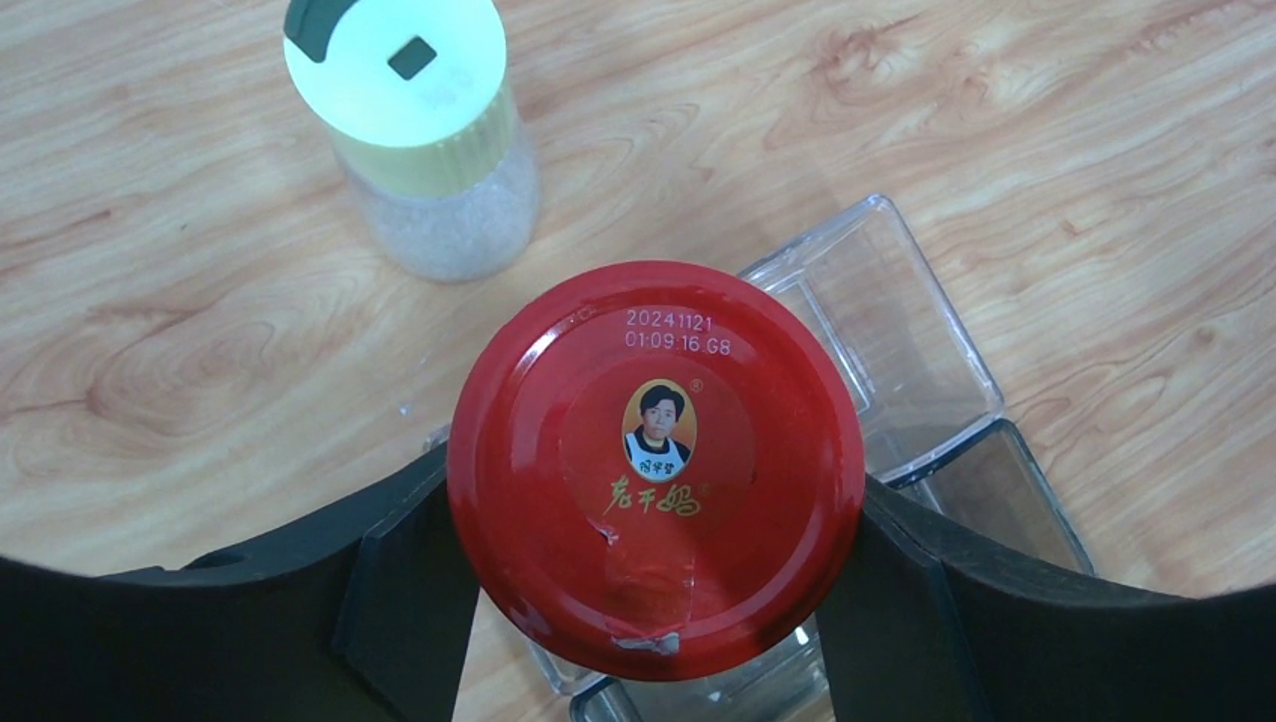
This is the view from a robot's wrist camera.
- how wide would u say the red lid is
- I'd put it at 6.5 centimeters.
